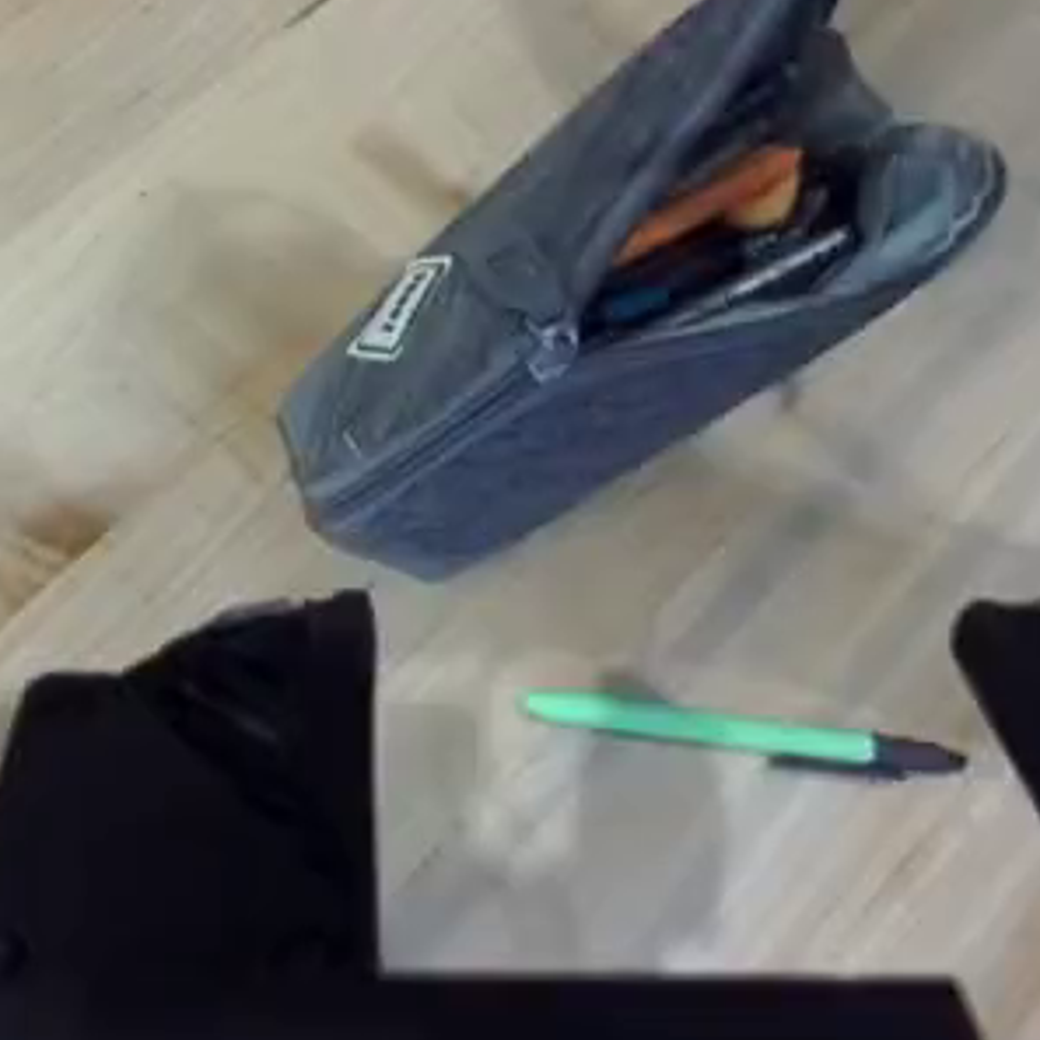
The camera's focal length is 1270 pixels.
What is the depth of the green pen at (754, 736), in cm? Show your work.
Physical size ≈ 14.6 cm
Edges: (522, 702), (962, 767)
Apparent size = √((962 - 522)² + (767 - 702)²) = 445 px
Distance = focal length × physical size / apparent size = 1270 × 14.6 / 445 = 41.7 cm
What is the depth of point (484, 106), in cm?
44.0
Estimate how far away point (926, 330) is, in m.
0.45
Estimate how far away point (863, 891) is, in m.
0.40
